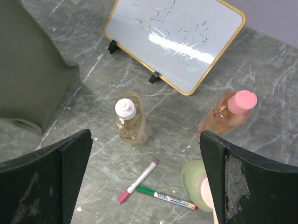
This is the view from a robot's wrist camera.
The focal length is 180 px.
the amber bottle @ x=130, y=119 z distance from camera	30 centimeters.
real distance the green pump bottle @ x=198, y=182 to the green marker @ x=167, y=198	16 centimeters.
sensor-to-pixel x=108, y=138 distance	45 centimeters.
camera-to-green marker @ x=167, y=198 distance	40 centimeters.
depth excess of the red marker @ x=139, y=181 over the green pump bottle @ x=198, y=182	14 centimeters.
